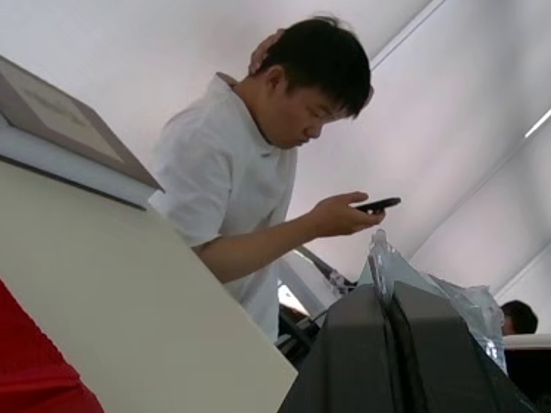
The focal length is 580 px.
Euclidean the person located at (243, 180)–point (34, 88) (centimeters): 38.6
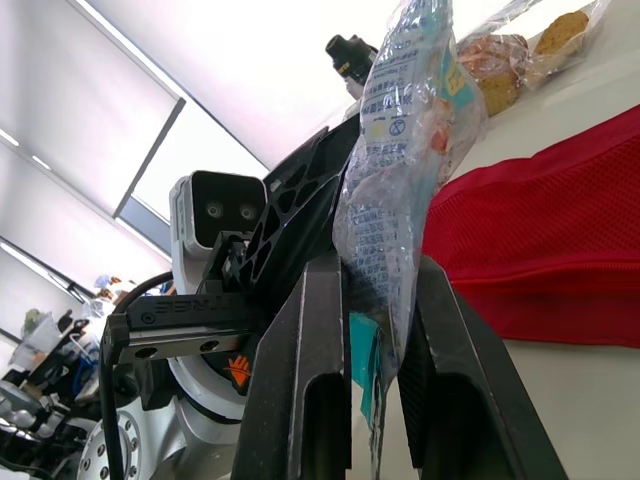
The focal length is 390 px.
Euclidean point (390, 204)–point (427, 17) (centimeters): 4.0
